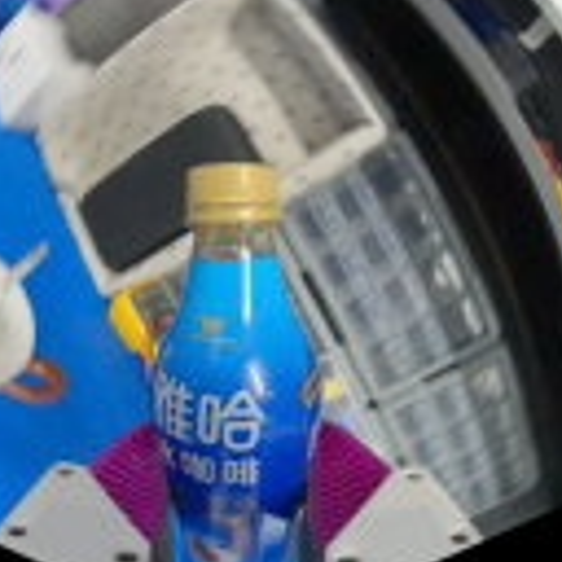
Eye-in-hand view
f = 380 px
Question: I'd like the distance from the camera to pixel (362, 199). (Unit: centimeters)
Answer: Roughly 42.3 centimetres

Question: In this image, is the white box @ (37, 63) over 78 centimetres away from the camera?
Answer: No

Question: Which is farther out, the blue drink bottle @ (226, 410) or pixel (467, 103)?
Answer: Pixel (467, 103)

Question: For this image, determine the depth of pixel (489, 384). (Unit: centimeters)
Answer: Roughly 42.1 centimetres

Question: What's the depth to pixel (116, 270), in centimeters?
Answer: Roughly 40.4 centimetres

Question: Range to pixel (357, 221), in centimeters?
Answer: Roughly 42.9 centimetres

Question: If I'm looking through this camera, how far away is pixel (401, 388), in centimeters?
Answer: Roughly 44.8 centimetres

